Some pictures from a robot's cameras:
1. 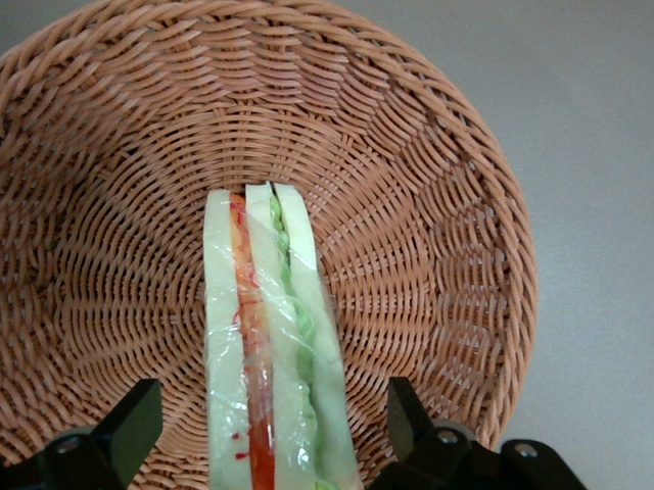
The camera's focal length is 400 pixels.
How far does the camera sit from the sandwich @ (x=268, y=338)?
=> 0.145 metres
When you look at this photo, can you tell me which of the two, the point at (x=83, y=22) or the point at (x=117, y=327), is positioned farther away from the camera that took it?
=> the point at (x=117, y=327)
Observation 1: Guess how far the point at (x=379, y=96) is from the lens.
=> 0.188 metres
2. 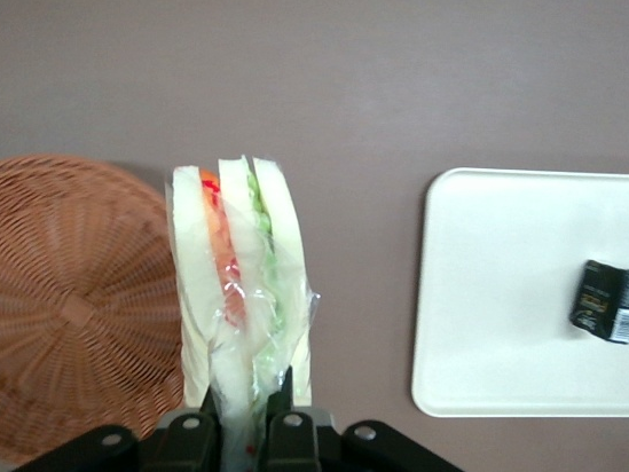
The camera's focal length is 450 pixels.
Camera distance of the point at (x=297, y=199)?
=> 0.442 metres
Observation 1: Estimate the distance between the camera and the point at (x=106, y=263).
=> 0.218 metres
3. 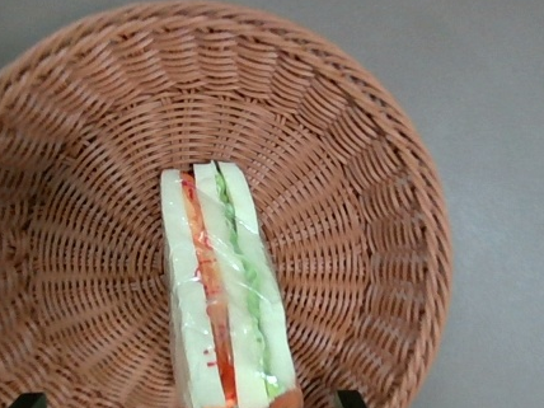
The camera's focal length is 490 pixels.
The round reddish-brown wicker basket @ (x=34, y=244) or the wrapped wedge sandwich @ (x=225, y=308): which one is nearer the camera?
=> the wrapped wedge sandwich
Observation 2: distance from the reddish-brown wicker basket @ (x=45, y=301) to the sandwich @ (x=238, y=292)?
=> 0.374 metres
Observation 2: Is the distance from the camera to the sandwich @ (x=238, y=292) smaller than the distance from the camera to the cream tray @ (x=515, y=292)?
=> yes
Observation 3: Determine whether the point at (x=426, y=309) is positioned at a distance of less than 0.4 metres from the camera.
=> yes
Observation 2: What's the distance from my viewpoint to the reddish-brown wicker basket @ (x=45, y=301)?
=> 0.427 metres
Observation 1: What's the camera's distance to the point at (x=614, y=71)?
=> 0.229 metres
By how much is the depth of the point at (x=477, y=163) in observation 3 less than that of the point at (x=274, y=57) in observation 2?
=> 0.095 metres
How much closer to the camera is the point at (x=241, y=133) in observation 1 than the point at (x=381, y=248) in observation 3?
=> 0.093 metres
